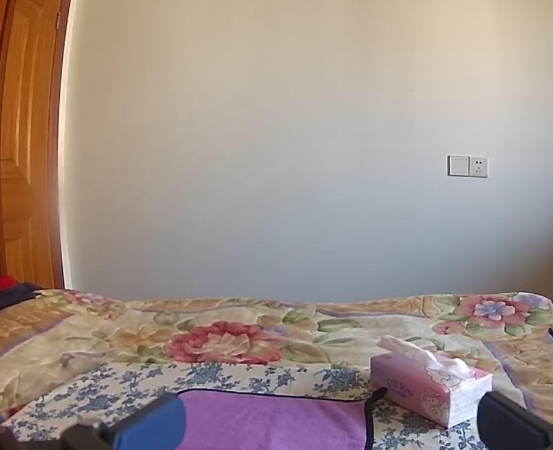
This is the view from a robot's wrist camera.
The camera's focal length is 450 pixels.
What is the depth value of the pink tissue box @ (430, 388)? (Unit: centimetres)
about 49.9 centimetres
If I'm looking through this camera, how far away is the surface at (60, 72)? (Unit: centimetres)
about 204.5 centimetres
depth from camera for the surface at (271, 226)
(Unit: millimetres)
about 1926 millimetres
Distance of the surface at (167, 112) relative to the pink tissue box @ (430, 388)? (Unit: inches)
about 71.1 inches
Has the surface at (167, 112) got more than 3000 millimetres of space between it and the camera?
no
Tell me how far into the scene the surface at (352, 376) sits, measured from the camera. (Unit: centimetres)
about 66.2 centimetres
